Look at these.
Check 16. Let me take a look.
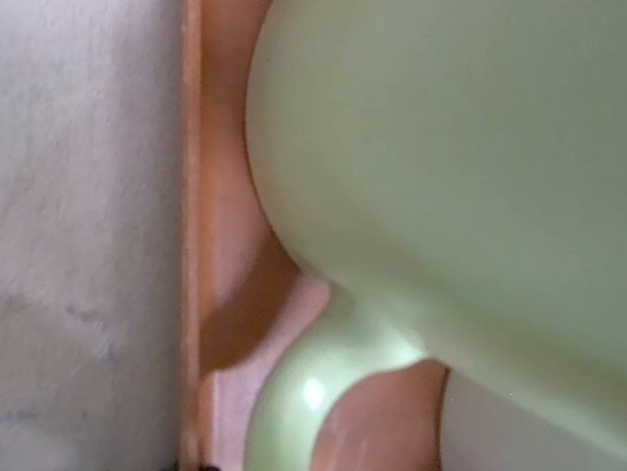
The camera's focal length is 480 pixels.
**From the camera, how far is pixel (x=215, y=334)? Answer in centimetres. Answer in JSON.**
{"estimate_cm": 9.7}

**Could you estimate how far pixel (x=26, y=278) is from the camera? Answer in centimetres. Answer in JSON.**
{"estimate_cm": 8.0}

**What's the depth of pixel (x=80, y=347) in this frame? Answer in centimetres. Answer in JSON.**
{"estimate_cm": 8.8}

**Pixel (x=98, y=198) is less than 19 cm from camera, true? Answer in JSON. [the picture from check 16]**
{"estimate": true}

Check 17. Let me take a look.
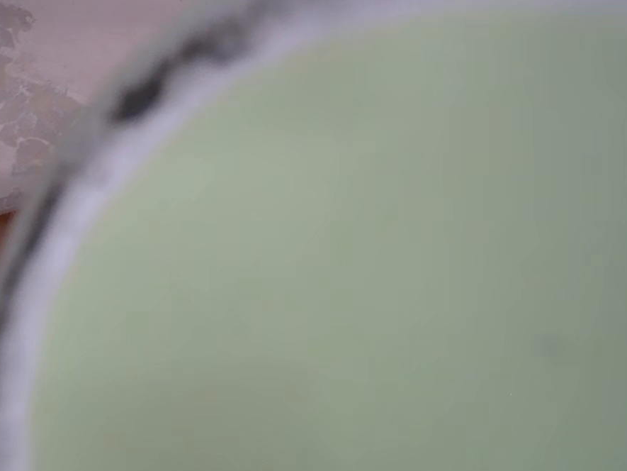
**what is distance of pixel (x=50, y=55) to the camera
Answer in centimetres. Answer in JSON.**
{"estimate_cm": 36.6}

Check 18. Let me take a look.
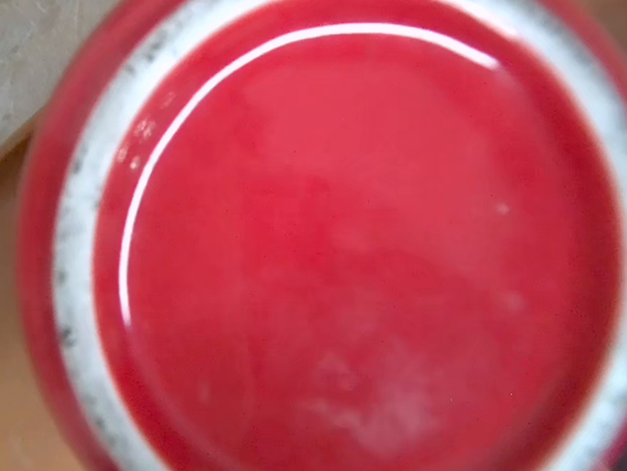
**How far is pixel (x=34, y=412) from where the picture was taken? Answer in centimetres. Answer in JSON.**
{"estimate_cm": 13.4}

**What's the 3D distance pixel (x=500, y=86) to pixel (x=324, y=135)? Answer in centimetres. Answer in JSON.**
{"estimate_cm": 2.1}

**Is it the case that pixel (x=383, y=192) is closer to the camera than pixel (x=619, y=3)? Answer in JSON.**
{"estimate": true}

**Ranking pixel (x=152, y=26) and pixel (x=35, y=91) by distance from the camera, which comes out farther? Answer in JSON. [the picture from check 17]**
{"estimate": "pixel (x=152, y=26)"}

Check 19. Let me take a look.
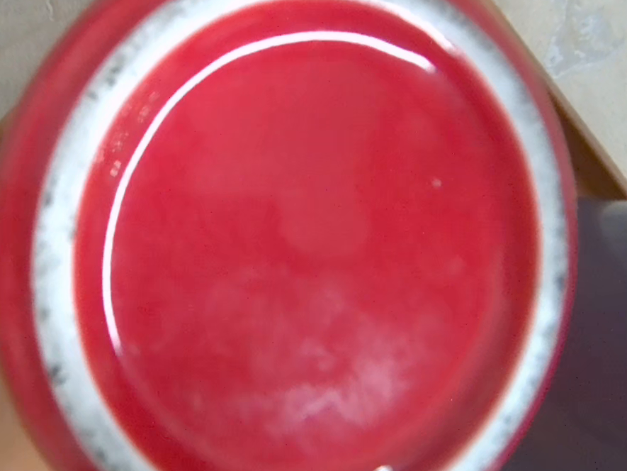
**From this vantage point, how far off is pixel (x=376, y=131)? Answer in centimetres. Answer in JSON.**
{"estimate_cm": 6.4}

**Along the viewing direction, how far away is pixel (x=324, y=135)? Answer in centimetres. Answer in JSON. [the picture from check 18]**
{"estimate_cm": 5.8}

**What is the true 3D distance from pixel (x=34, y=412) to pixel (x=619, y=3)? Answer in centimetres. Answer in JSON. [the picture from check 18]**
{"estimate_cm": 20.4}

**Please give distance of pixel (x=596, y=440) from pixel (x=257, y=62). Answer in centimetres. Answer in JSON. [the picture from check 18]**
{"estimate_cm": 5.6}

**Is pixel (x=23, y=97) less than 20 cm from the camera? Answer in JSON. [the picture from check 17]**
{"estimate": false}

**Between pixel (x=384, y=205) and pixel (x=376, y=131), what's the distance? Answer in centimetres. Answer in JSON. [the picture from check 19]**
{"estimate_cm": 0.9}

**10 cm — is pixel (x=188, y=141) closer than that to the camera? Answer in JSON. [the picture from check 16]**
{"estimate": true}

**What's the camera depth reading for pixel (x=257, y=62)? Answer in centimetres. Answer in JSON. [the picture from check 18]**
{"estimate_cm": 5.4}

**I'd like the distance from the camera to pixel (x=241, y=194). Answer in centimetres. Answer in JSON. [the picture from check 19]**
{"estimate_cm": 5.8}

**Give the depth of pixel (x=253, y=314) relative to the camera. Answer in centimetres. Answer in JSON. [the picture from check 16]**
{"estimate_cm": 10.1}

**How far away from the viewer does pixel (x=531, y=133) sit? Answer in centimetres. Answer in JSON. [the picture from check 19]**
{"estimate_cm": 7.1}

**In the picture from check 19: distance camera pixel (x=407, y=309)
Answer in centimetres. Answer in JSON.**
{"estimate_cm": 6.8}

